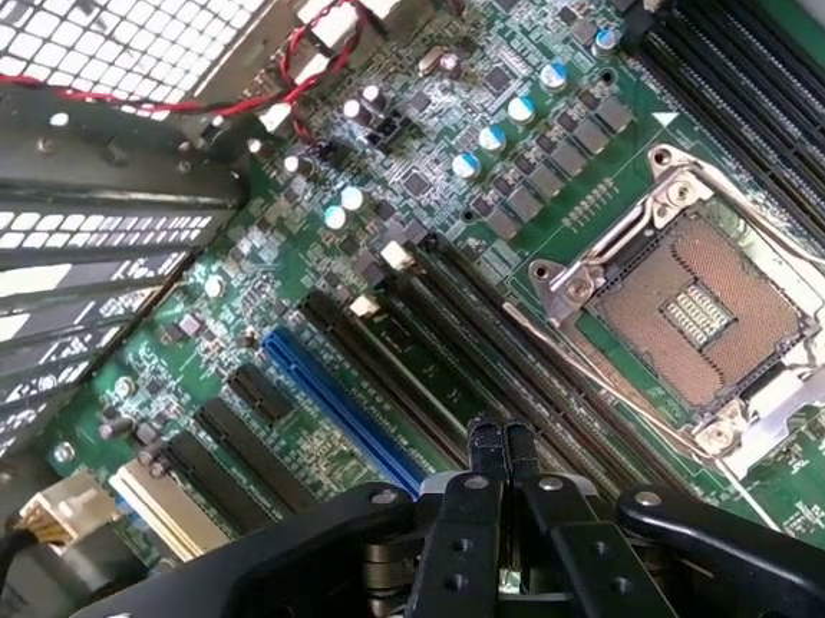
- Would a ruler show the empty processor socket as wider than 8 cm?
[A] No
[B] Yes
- [A] No
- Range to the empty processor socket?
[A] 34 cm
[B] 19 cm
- [B] 19 cm
